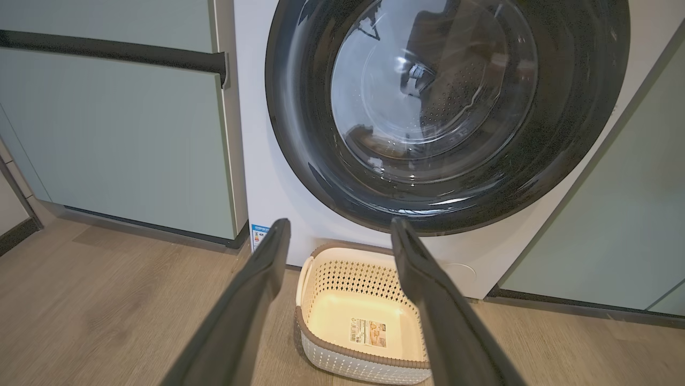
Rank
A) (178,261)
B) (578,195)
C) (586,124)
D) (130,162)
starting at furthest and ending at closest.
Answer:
(178,261) > (130,162) > (578,195) > (586,124)

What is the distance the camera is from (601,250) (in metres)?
0.52

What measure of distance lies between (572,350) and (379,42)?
32.31 inches

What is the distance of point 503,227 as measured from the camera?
512 mm

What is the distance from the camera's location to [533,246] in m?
0.53

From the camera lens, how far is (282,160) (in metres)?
0.49

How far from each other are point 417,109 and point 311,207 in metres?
0.28

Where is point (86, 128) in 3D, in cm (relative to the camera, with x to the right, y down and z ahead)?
(-51.8, -11.9, 51.5)

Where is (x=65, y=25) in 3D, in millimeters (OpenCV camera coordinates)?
(-458, -269, 404)

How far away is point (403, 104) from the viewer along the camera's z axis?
0.42 meters

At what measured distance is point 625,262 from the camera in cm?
53.3

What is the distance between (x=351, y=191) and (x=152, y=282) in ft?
1.81

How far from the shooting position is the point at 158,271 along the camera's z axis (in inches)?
25.85

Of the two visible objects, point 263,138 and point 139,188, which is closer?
point 263,138

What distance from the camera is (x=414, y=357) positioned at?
21.02 inches

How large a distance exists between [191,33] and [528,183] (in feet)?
1.90

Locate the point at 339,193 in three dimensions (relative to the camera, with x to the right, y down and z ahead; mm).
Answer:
(-2, 13, 483)

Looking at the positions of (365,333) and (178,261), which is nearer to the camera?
(365,333)

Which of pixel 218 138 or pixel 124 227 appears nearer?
pixel 218 138

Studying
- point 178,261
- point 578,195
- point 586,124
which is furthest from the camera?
point 178,261

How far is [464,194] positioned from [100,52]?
669 mm

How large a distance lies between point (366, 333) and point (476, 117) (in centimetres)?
48.5

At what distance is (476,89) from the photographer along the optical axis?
38.8cm
